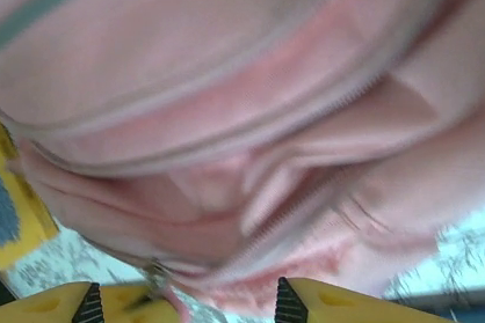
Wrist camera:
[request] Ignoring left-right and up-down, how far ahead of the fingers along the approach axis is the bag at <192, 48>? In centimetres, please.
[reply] Approx. 8.2cm.
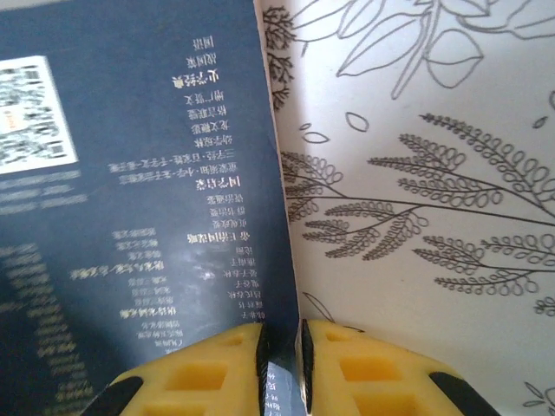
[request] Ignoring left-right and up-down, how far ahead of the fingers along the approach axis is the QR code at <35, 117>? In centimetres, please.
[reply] Approx. 1.5cm.
